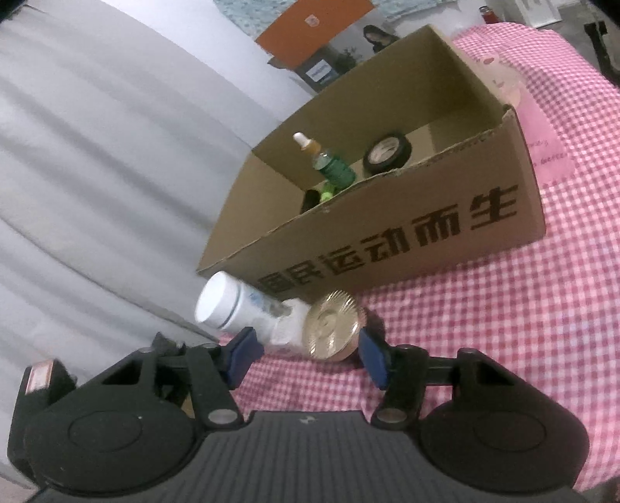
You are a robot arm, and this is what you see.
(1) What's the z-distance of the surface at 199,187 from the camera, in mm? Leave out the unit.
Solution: 1281
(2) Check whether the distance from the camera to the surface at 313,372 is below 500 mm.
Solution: Yes.
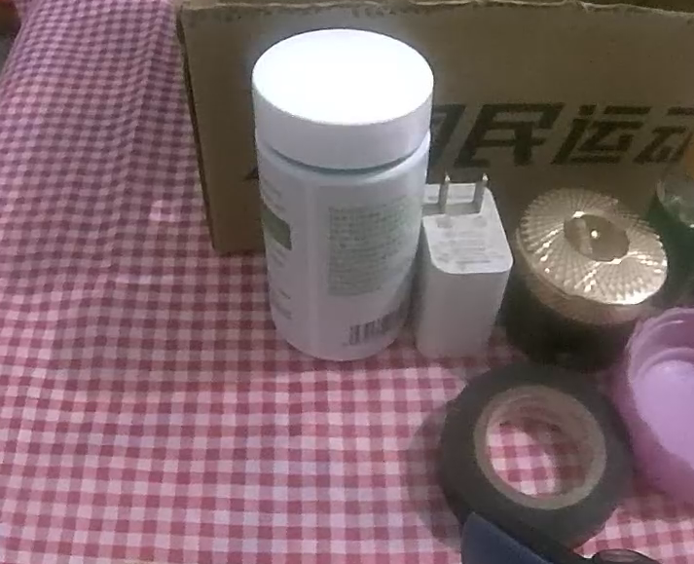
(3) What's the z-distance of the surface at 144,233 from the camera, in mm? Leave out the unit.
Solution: 301
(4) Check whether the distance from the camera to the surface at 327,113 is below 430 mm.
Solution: Yes.
